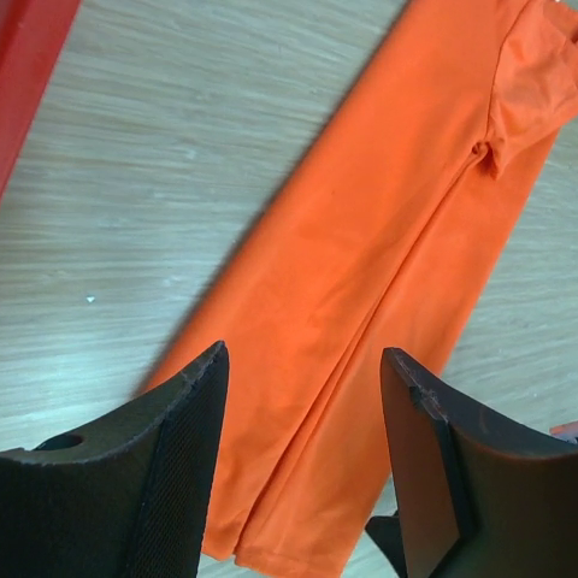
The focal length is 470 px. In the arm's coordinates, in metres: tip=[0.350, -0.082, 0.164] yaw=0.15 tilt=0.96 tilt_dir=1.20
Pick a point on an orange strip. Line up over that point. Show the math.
Orange strip: pixel (389, 241)
Where the gripper would land: (158, 305)
Gap right in the image ≈ 0.175 m
Gap up in the image ≈ 0.038 m
Image right, in the arm's axes = (cos(yaw), sin(yaw)) = (cos(0.15), sin(0.15)) = (0.989, 0.149)
Image up, in the arm's axes = (-sin(yaw), cos(yaw)) = (-0.149, 0.989)
Move = gap right × image right + gap up × image up = 0.175 × (0.989, 0.149) + 0.038 × (-0.149, 0.989) = (0.167, 0.064) m
New position = tip + move = (0.350, -0.082) + (0.167, 0.064) = (0.517, -0.018) m
Length of the move = √(0.167² + 0.064²) = 0.179 m
Lined up to begin with (within 0.02 m)? 0.179 ≥ 0.02, so no
